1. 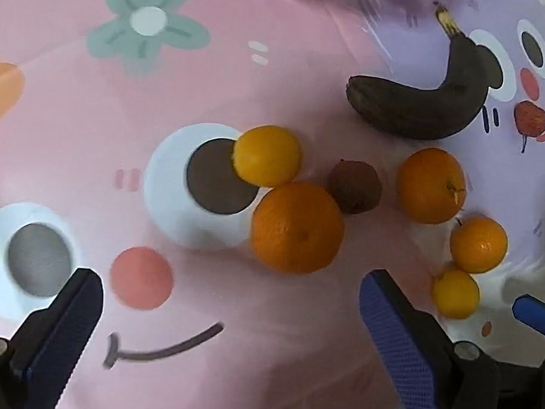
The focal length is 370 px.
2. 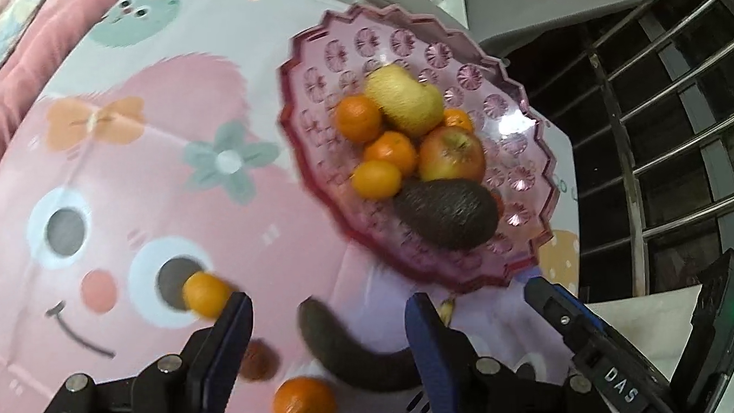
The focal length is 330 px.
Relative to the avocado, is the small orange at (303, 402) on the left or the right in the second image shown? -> Left
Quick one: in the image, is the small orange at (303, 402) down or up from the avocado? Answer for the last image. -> Down
